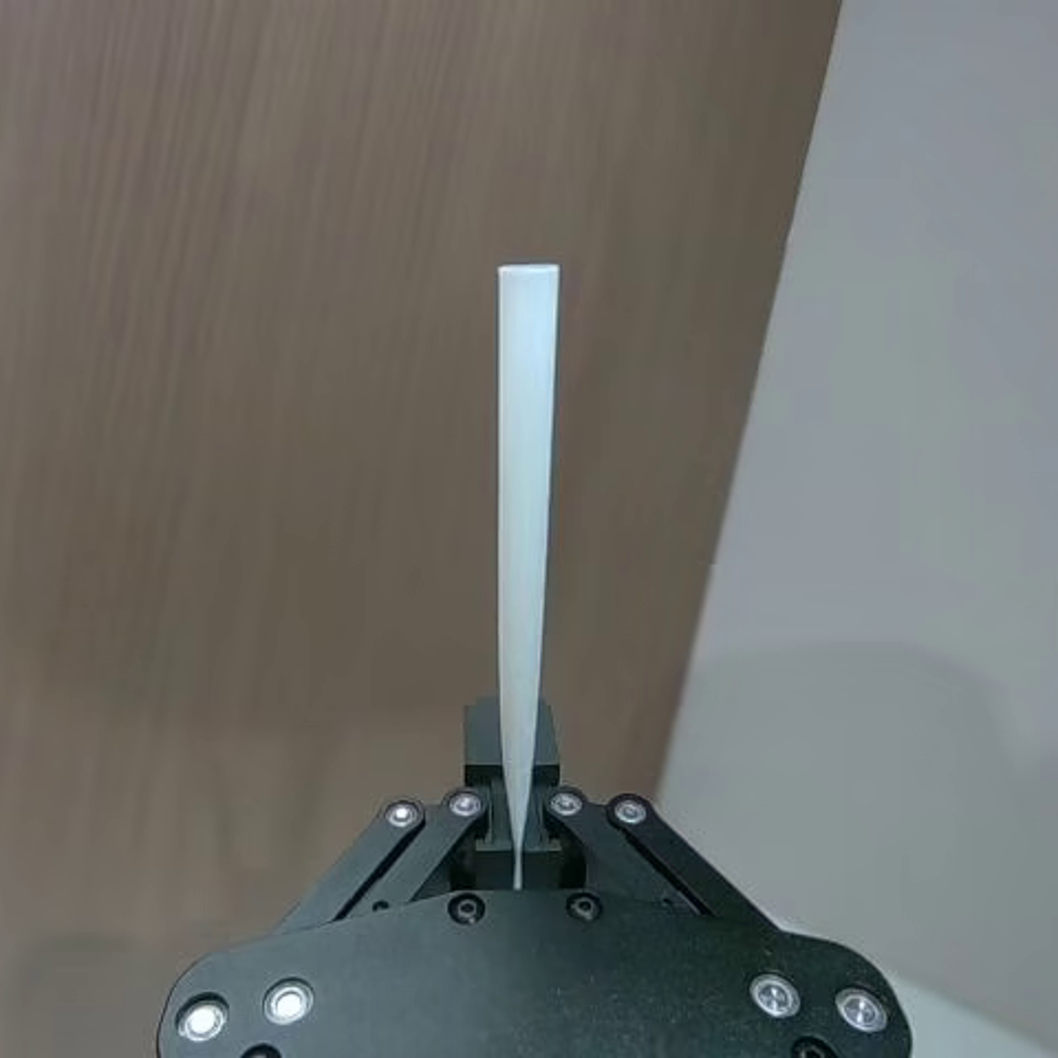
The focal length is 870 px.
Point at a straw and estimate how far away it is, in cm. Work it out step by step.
Location: (521, 574)
Edges: (527, 265), (527, 803)
Span in the image = 803 - 265 = 538 px
Real span ≈ 9.4 cm
Depth = focal length × real span / span in the image = 870 × 9.4 / 538 = 15.2 cm
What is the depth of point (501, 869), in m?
0.152
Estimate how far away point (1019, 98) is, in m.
0.511
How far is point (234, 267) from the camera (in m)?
0.328
